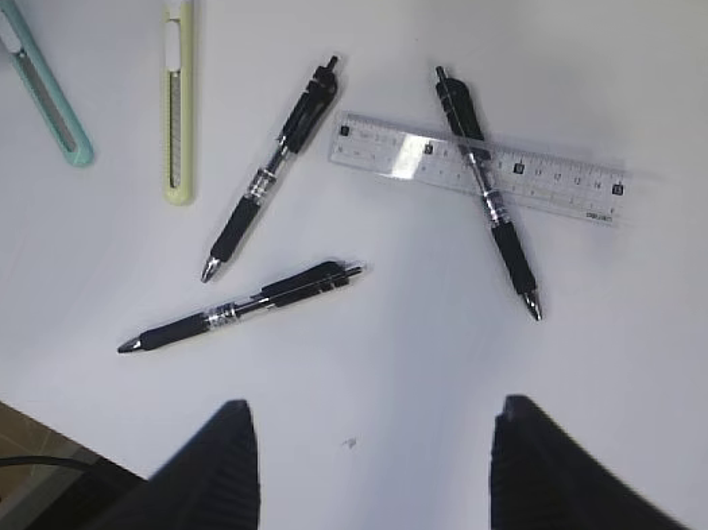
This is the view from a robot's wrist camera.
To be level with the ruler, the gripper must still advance 23.3 cm.
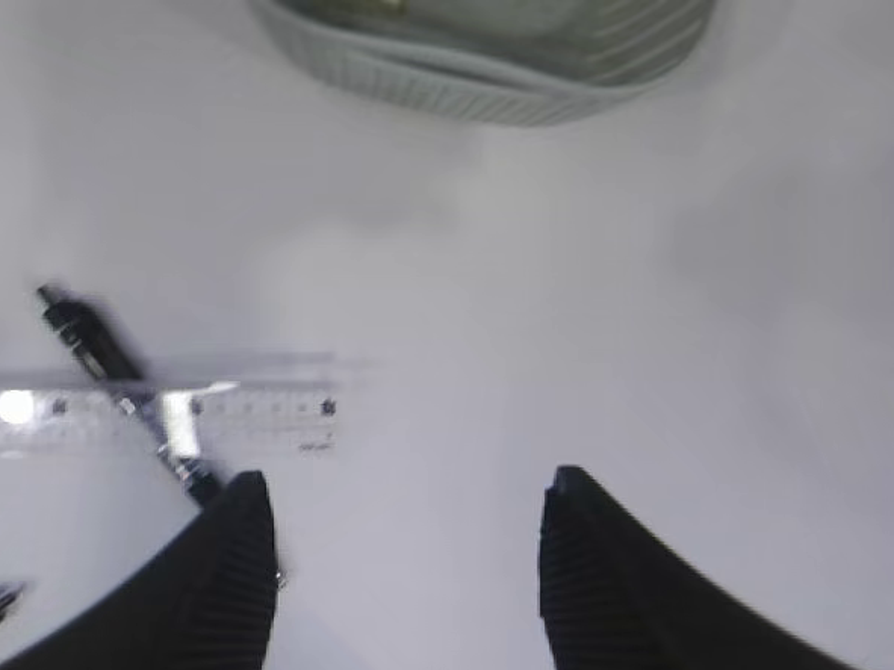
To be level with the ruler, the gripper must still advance 15.3 cm.
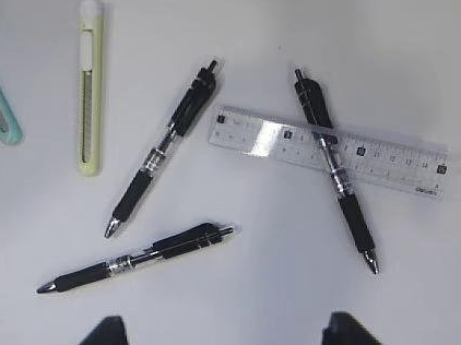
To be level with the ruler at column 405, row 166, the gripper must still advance 23.4 cm.
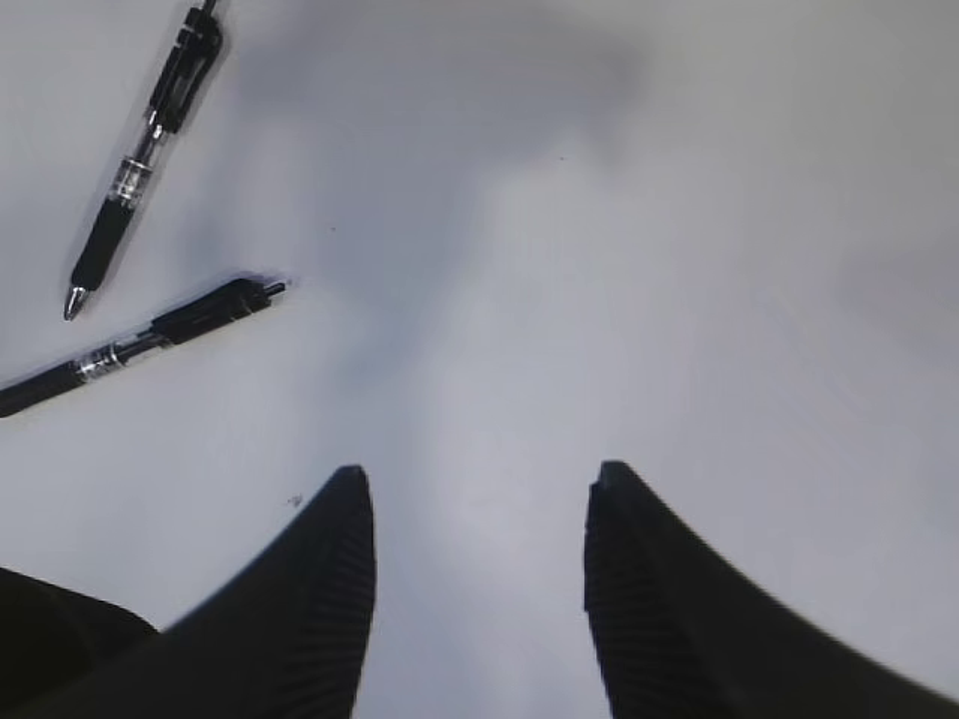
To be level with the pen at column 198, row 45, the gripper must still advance 22.2 cm.
